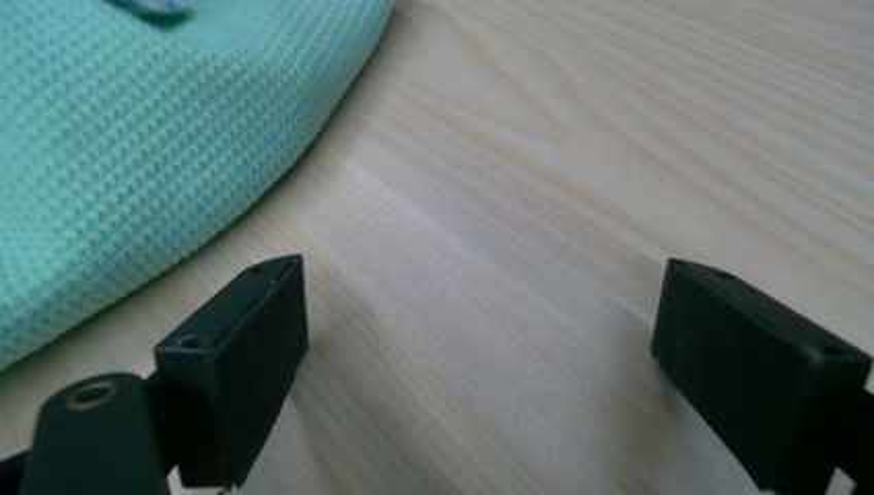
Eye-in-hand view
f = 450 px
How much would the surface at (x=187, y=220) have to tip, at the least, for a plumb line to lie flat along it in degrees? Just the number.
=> 32
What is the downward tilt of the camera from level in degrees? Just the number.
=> 62
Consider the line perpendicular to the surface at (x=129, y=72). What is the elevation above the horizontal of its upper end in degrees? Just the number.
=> 59
